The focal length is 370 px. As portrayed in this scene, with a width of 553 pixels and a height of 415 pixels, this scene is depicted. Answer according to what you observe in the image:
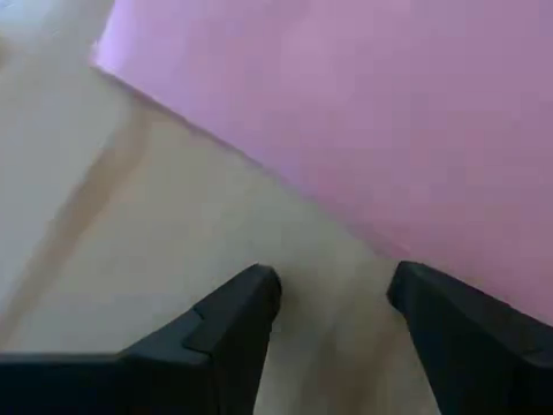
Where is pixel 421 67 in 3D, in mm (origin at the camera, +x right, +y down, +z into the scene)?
(46, -44, 115)

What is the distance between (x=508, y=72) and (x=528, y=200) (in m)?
0.041

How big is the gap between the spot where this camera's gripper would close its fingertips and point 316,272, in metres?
0.006

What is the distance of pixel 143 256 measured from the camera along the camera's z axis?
0.373 ft

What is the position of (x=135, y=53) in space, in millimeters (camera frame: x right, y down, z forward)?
(-45, -49, 123)

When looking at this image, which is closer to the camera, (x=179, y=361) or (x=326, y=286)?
(x=179, y=361)

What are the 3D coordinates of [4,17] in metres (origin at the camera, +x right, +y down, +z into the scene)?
(-0.089, -0.062, 0.128)

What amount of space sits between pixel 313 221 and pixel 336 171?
1.7 cm

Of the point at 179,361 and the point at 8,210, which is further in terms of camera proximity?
the point at 8,210

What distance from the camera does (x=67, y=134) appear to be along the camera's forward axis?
12.1cm

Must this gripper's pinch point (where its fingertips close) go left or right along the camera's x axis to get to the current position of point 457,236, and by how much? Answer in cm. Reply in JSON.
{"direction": "right", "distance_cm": 3.6}

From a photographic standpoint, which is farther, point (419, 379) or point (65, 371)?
point (419, 379)

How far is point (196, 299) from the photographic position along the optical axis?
111mm

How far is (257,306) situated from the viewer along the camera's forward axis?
8.1cm

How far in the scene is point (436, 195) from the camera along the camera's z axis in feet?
0.358

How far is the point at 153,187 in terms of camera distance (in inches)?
4.58

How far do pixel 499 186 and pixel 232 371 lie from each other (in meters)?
0.093

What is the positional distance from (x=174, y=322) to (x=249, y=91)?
77 millimetres

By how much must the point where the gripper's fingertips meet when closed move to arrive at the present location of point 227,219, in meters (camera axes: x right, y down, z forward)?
(-0.032, -0.017, 0.005)

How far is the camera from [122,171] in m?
0.118

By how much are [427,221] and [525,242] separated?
3.0cm

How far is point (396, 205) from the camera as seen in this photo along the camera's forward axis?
0.110 metres

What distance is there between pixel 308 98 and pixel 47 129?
82 millimetres

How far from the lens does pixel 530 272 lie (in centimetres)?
10.4

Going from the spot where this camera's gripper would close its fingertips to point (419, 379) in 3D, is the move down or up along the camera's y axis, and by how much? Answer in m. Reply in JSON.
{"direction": "down", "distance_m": 0.029}
